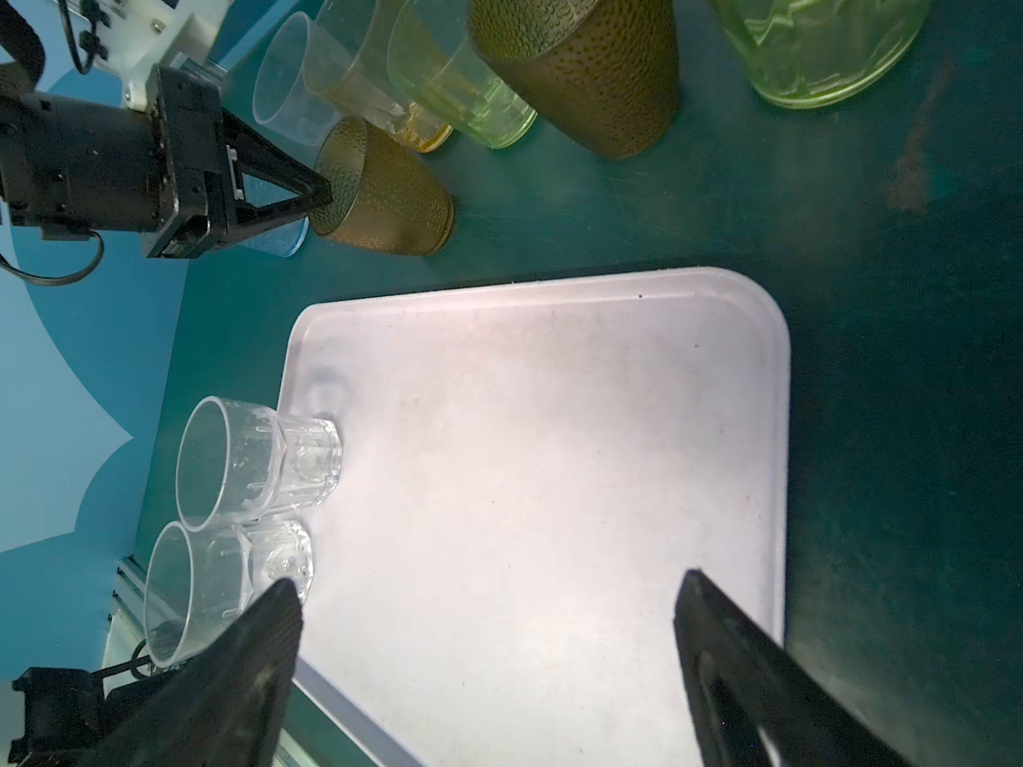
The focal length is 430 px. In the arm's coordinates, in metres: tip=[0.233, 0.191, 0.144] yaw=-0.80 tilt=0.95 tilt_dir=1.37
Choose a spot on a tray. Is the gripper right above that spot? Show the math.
Tray: pixel (561, 422)
Where the gripper would land: (652, 535)
Offset right in the image ≈ -0.041 m
Offset up in the image ≈ 0.051 m
Image right, in the arm's axes = (cos(yaw), sin(yaw)) = (cos(-0.80), sin(-0.80)) = (0.697, -0.717)
Image up, in the arm's axes = (-sin(yaw), cos(yaw)) = (0.717, 0.697)
Move = offset right × image right + offset up × image up = -0.041 × (0.697, -0.717) + 0.051 × (0.717, 0.697) = (0.008, 0.065) m
Goal = tip + move = (0.233, 0.191) + (0.008, 0.065) = (0.241, 0.256) m
Distance to move = √(0.008² + 0.065²) = 0.065 m
Lined up (within 0.02 m)? 0.065 ≥ 0.02, so no
